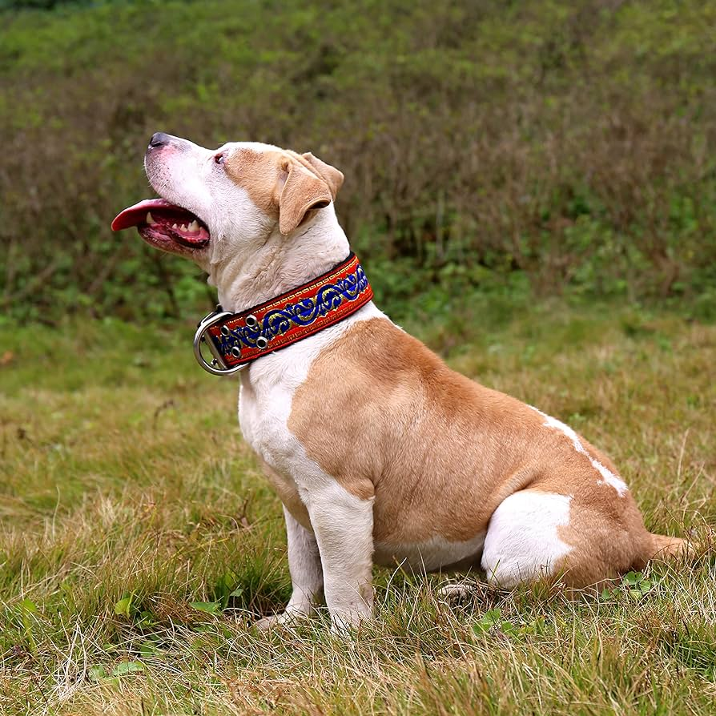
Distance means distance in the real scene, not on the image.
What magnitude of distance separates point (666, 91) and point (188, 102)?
6.26 meters

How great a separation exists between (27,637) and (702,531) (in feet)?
8.42

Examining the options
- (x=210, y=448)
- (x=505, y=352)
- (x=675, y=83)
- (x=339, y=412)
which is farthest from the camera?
(x=675, y=83)

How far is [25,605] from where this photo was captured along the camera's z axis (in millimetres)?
3137

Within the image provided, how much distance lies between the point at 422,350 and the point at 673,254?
20.0 ft

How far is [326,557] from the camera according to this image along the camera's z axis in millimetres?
2986

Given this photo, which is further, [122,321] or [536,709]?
[122,321]

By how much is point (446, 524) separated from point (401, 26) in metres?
14.0

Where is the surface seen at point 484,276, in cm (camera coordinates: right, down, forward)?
(131, -84, 902)

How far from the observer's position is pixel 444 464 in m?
3.08

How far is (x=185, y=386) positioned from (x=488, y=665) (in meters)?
5.34

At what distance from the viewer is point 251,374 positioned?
3070mm

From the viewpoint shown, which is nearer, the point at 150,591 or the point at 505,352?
the point at 150,591

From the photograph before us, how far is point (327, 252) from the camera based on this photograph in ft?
10.2

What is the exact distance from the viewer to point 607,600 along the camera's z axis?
2.95m

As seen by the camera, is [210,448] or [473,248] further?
[473,248]

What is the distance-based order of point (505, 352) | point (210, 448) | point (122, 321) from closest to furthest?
point (210, 448), point (505, 352), point (122, 321)

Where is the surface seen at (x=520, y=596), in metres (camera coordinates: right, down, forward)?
(0.55, 0.81, 2.94)

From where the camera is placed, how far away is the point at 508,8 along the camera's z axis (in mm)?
15945

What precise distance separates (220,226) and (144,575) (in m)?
1.34

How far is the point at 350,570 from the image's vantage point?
2.98 meters

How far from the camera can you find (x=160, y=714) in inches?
95.4

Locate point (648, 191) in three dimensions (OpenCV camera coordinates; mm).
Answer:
(2884, -1659, 8625)
